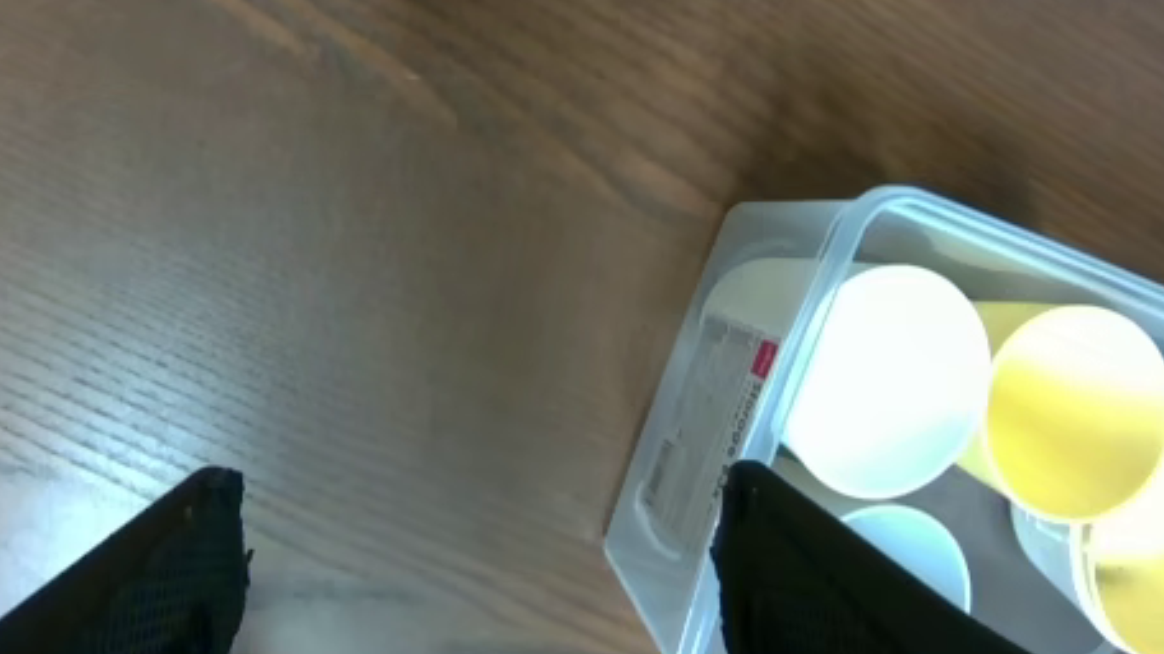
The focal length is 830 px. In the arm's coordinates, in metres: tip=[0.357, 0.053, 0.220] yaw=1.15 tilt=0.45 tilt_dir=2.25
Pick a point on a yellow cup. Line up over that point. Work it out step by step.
Yellow cup: pixel (1073, 438)
Where the gripper would land: (332, 267)
Offset right in the image ≈ 0.259 m
Offset up in the image ≈ -0.056 m
Image right, in the arm's axes = (cos(yaw), sin(yaw)) = (cos(1.15), sin(1.15)) = (0.408, 0.913)
Image up, in the arm's axes = (-sin(yaw), cos(yaw)) = (-0.913, 0.408)
Move = offset right * image right + offset up * image up = 0.259 * (0.408, 0.913) + (-0.056) * (-0.913, 0.408) = (0.157, 0.214) m
New position = tip + move = (0.357, 0.053) + (0.157, 0.214) = (0.514, 0.267) m
Length of the move = sqrt(0.157^2 + 0.214^2) = 0.265 m
Lined up before moving (within 0.02 m)? 0.265 >= 0.02, so no
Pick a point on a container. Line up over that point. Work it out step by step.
Container: pixel (731, 381)
Where the gripper would land: (332, 267)
Offset right in the image ≈ 0.132 m
Offset up in the image ≈ -0.034 m
Image right, in the arm's axes = (cos(yaw), sin(yaw)) = (cos(1.15), sin(1.15)) = (0.408, 0.913)
Image up, in the arm's axes = (-sin(yaw), cos(yaw)) = (-0.913, 0.408)
Move = offset right * image right + offset up * image up = 0.132 * (0.408, 0.913) + (-0.034) * (-0.913, 0.408) = (0.085, 0.107) m
New position = tip + move = (0.357, 0.053) + (0.085, 0.107) = (0.442, 0.160) m
Length of the move = sqrt(0.085^2 + 0.107^2) = 0.137 m
Lined up before moving (within 0.02 m)? 0.137 >= 0.02, so no
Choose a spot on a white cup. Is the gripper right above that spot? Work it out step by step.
White cup: pixel (884, 417)
Where the gripper would land: (332, 267)
Offset right in the image ≈ 0.175 m
Offset up in the image ≈ -0.042 m
Image right, in the arm's axes = (cos(yaw), sin(yaw)) = (cos(1.15), sin(1.15)) = (0.408, 0.913)
Image up, in the arm's axes = (-sin(yaw), cos(yaw)) = (-0.913, 0.408)
Move = offset right * image right + offset up * image up = 0.175 * (0.408, 0.913) + (-0.042) * (-0.913, 0.408) = (0.110, 0.143) m
New position = tip + move = (0.357, 0.053) + (0.110, 0.143) = (0.467, 0.196) m
Length of the move = sqrt(0.110^2 + 0.143^2) = 0.180 m
Lined up (within 0.02 m)? 0.180 >= 0.02, so no
